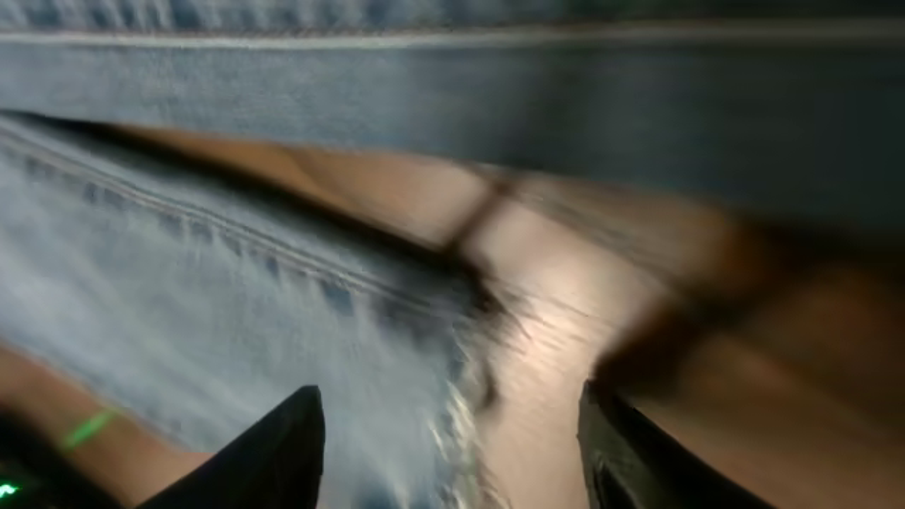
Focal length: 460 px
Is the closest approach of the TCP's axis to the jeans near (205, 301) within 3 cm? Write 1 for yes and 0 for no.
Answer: 0
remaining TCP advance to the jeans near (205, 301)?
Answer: roughly 5.4 cm
